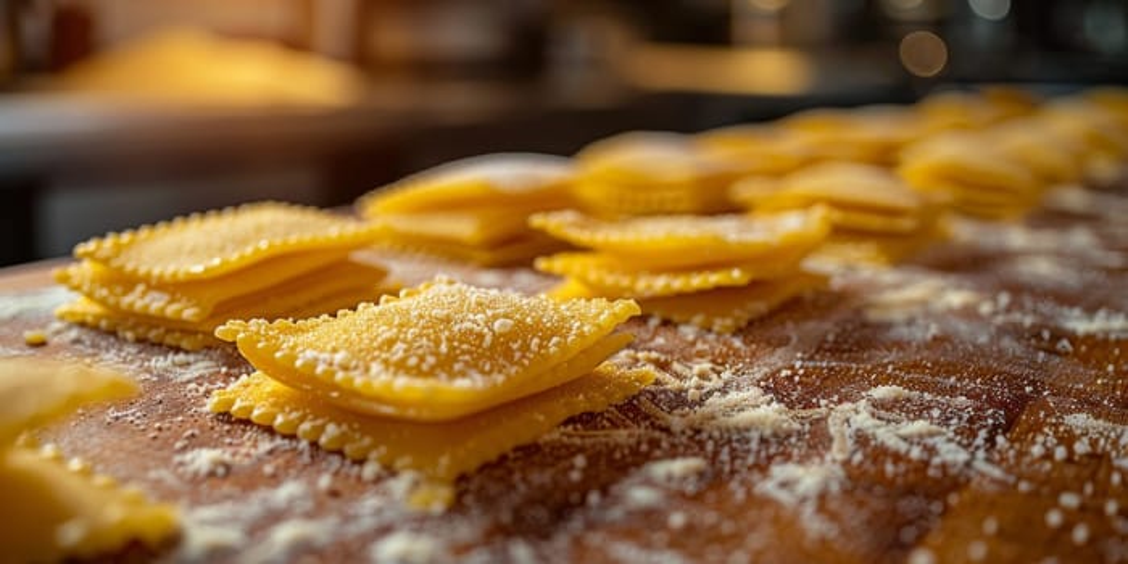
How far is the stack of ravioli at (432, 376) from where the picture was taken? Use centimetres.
That's 24.7 cm.

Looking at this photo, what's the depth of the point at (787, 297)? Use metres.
Close to 0.345 m.

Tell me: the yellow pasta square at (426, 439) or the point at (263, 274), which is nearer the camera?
Going with the yellow pasta square at (426, 439).

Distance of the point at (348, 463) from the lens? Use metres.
Roughly 0.243 m.

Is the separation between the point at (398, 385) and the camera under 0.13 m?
no

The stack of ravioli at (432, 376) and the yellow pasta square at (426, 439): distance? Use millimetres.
Around 10 mm.

